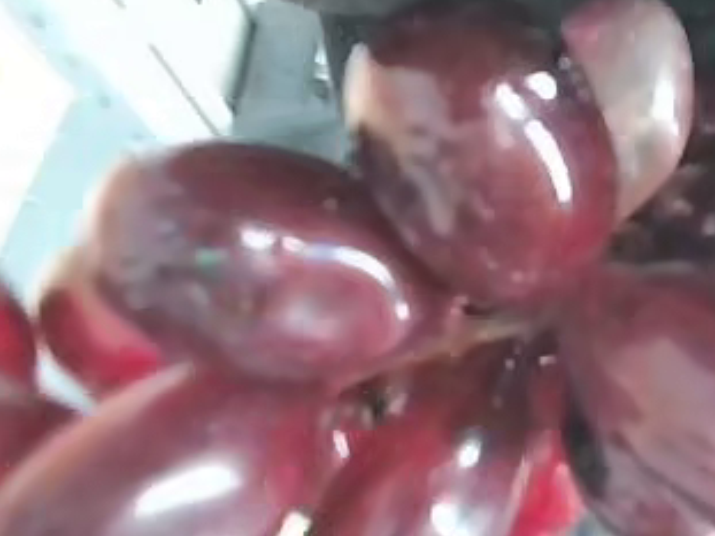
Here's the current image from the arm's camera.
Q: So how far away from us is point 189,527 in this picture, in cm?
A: That's 5.7 cm.
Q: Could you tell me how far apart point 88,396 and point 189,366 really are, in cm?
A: Estimated: 1.6 cm.
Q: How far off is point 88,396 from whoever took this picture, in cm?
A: Looks like 7.4 cm.
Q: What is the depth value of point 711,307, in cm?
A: Approximately 5.5 cm.
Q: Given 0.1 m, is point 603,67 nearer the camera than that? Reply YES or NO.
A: YES
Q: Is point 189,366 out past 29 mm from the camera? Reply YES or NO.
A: YES
